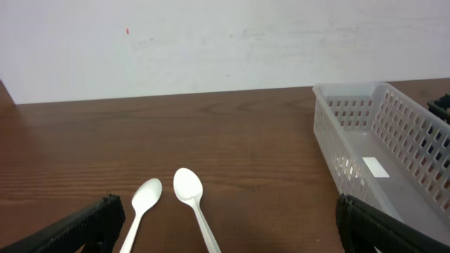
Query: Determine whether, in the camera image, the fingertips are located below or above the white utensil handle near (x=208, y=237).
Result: Above.
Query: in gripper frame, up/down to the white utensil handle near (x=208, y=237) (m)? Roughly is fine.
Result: Down: 0.16 m.
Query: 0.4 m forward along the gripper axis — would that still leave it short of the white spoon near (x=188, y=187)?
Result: Nope.
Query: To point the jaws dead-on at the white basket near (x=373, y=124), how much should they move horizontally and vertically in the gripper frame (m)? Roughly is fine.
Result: Right: 0.27 m; down: 0.11 m.
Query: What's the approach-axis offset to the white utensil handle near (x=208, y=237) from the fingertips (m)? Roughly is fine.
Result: ~0.11 m.
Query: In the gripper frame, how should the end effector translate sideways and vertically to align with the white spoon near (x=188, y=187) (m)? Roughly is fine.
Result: Left: 0.05 m; down: 0.14 m.
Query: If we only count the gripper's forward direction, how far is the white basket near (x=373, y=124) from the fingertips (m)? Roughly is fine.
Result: ~0.31 m.
